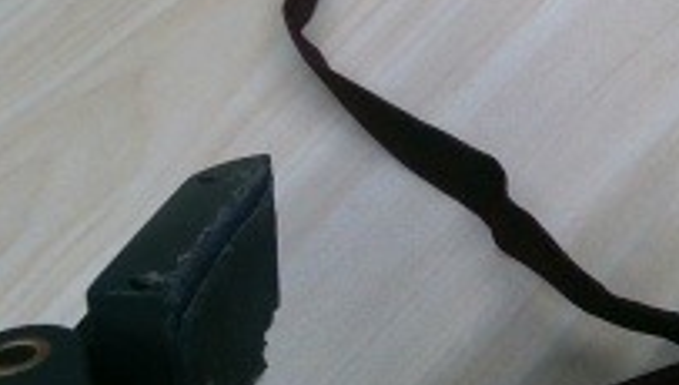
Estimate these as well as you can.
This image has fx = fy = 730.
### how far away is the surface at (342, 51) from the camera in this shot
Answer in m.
Approximately 0.176 metres.

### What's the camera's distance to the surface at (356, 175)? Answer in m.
Approximately 0.164 metres.

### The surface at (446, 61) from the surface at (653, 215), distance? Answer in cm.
Approximately 5.9 centimetres.

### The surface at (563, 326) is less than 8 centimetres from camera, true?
No.

